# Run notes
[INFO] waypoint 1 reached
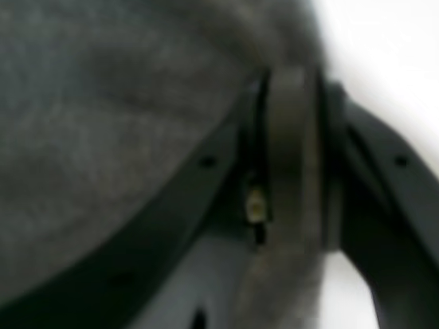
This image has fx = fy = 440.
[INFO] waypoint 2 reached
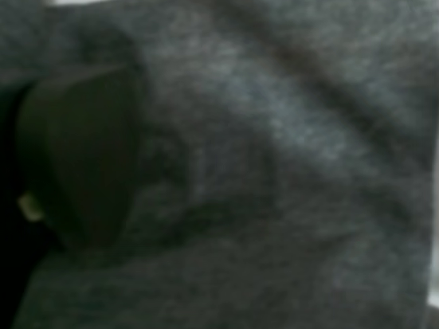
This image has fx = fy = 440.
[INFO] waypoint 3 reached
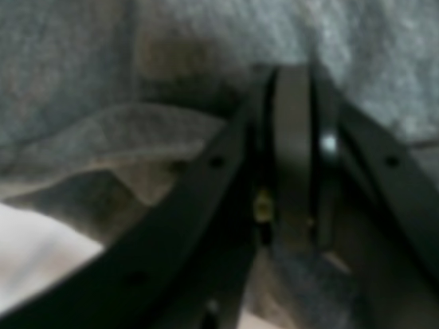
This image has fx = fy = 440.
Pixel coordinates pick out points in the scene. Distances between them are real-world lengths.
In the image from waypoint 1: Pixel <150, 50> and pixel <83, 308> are 8.2 centimeters apart.
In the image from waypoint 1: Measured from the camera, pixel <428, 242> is 5.9 centimeters away.
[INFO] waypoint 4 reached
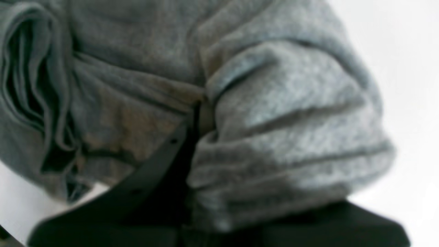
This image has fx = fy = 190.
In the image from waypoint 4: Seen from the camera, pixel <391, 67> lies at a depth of 15.2 centimeters.
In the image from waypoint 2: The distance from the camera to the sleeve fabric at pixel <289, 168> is 10.2 centimeters.
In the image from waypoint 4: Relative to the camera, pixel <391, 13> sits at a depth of 14.6 centimeters.
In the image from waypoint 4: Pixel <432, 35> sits 14.5 centimeters from the camera.
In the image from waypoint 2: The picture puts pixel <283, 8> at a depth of 12.4 centimeters.
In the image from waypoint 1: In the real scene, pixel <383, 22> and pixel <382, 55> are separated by 1.0 centimeters, point to point.
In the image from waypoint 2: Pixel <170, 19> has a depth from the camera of 12.4 centimeters.
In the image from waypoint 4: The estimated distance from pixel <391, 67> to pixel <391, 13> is 4.2 centimeters.
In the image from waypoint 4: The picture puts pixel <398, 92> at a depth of 15.4 centimeters.
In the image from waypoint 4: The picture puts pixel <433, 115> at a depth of 15.4 centimeters.
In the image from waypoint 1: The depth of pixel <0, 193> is 13.6 centimeters.
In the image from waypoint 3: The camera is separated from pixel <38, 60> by 14.5 centimeters.
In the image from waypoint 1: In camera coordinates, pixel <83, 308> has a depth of 5.7 centimeters.
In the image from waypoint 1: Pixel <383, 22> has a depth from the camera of 12.4 centimeters.
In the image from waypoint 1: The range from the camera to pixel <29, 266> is 13.7 centimeters.
